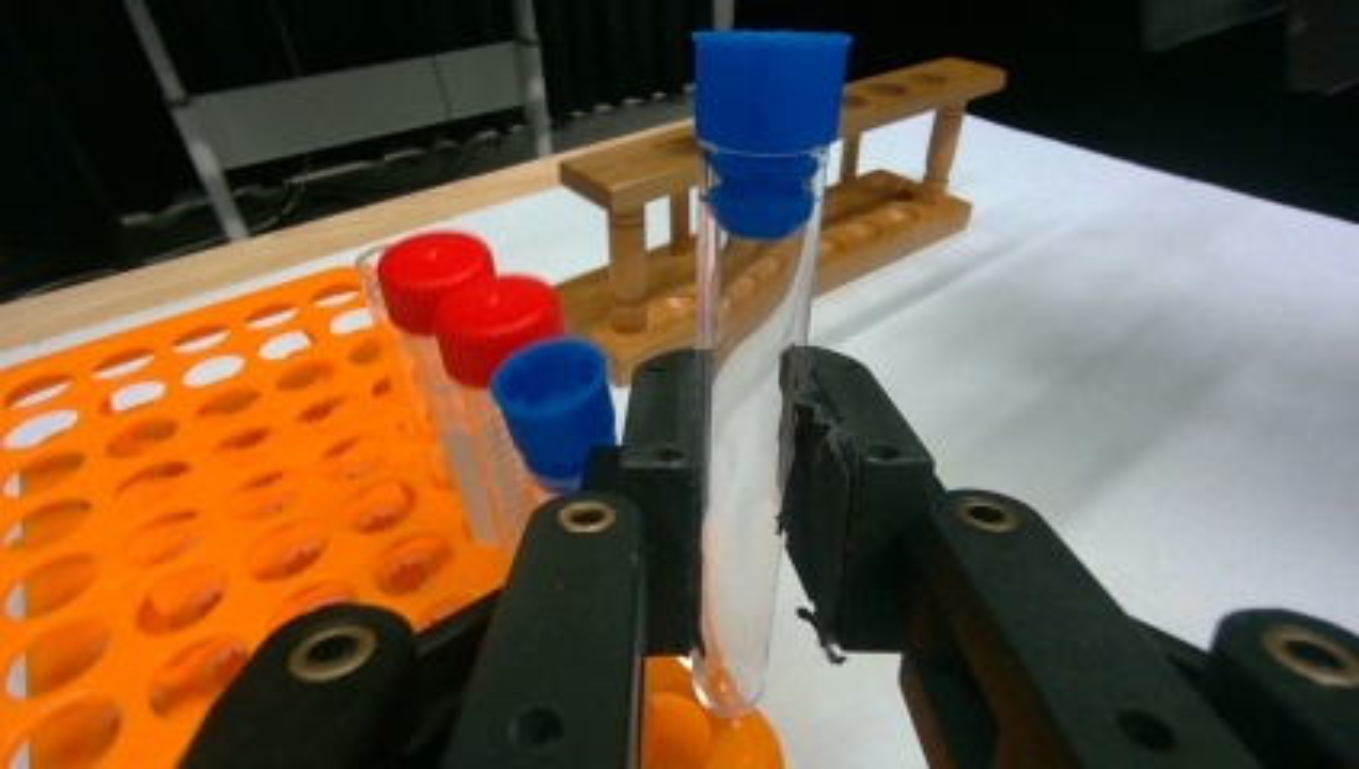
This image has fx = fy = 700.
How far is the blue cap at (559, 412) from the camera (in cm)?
9.9
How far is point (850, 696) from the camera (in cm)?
18.5
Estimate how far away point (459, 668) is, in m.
0.068
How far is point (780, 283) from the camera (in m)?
0.069
